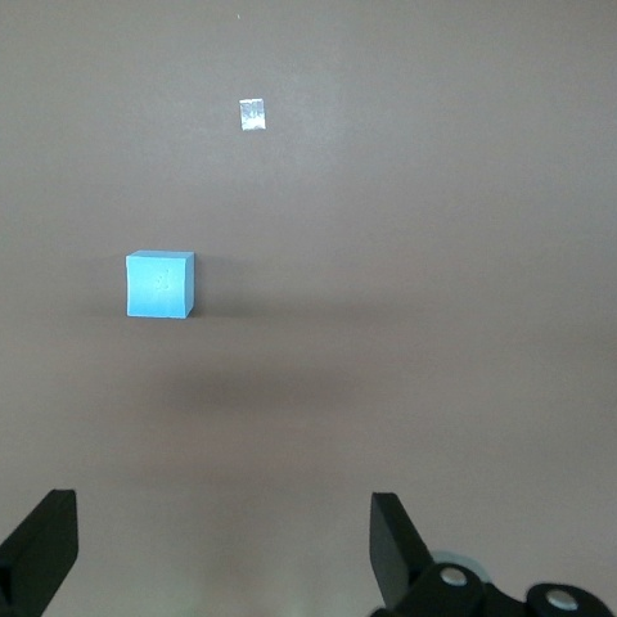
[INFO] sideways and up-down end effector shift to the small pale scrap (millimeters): right: 4, then up: 241
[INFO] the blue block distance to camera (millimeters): 499
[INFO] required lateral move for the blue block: left
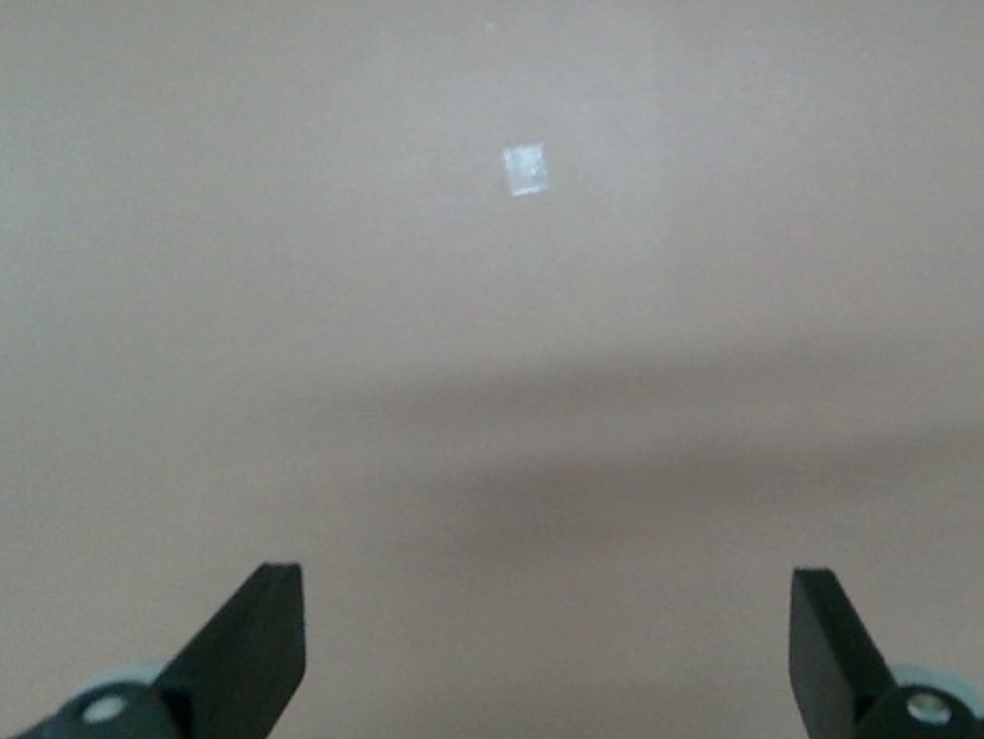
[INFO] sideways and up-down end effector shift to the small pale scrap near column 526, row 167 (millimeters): left: 39, then up: 96
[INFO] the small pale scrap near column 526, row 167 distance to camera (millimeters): 531
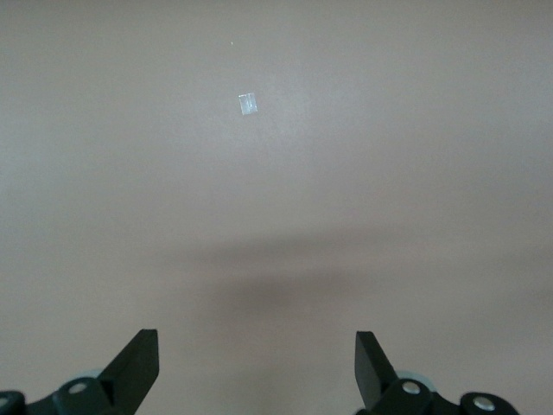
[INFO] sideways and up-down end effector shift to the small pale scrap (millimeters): left: 38, then up: 193
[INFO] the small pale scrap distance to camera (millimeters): 516
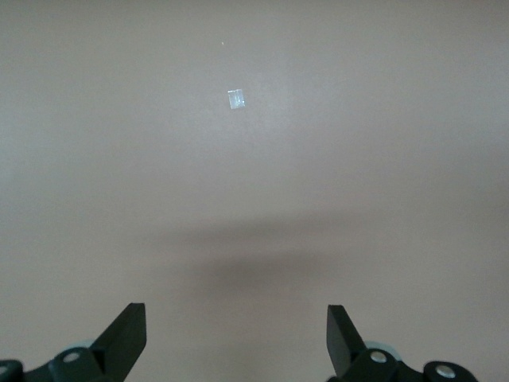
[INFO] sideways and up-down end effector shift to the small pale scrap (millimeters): left: 26, then up: 196
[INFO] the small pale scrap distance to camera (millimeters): 517
